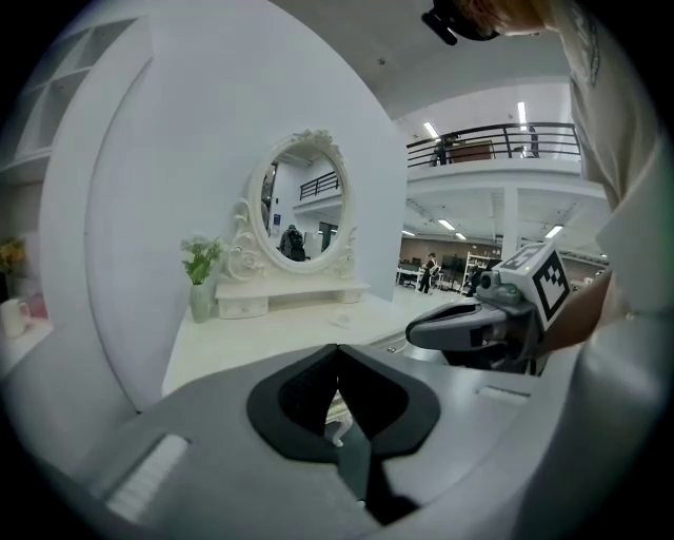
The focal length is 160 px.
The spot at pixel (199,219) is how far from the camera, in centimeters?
49.4 cm.

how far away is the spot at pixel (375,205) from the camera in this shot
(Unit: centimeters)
105.2 cm.

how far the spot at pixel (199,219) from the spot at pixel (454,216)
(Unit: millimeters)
5848 mm.

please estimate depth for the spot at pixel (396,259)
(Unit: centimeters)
134.7 cm.

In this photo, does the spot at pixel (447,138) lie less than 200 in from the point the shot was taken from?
Yes.

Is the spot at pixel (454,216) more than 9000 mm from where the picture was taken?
No.

